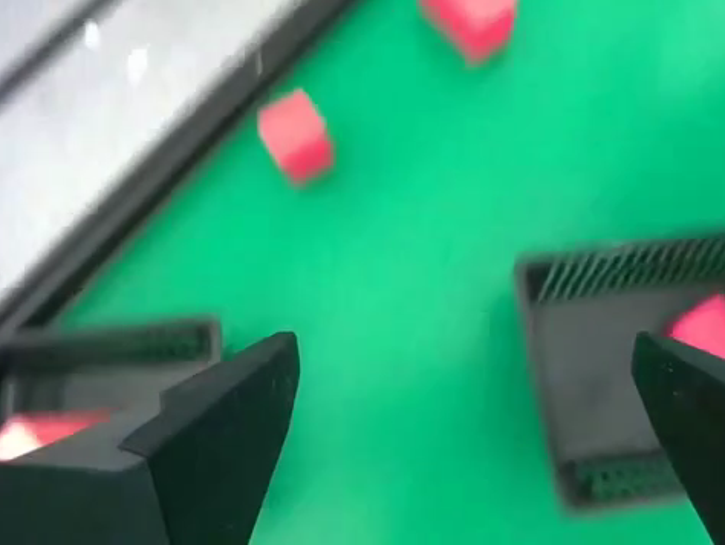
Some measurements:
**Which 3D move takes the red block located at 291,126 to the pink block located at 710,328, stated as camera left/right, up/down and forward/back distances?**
right by 8.7 in, then down by 4.4 in, then back by 0.8 in

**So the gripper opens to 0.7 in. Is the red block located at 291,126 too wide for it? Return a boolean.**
true

